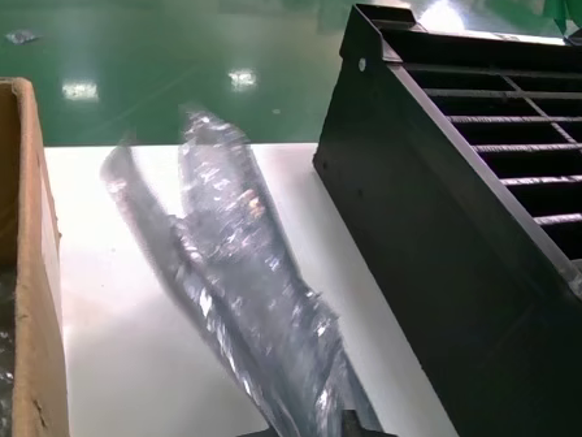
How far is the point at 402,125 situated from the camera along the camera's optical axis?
371 mm

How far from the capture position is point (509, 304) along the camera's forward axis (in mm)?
288

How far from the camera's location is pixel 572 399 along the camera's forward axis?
9.90 inches

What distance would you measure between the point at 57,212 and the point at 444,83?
34.9cm

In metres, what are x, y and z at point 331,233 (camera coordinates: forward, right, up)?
(0.460, 0.037, -0.014)

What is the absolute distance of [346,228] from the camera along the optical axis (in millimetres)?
470

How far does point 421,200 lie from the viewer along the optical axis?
0.359 meters

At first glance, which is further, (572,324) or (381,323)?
(381,323)

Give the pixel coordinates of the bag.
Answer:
(244, 308)

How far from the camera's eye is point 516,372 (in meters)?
0.287

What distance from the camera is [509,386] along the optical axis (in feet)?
0.957

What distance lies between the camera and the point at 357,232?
45.1cm

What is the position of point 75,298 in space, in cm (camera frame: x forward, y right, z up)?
(35.5, -15.0, -5.6)

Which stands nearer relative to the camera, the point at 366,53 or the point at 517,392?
the point at 517,392

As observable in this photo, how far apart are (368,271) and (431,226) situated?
0.100 m

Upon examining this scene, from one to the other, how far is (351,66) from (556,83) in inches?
8.99

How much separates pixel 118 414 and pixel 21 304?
0.545 ft
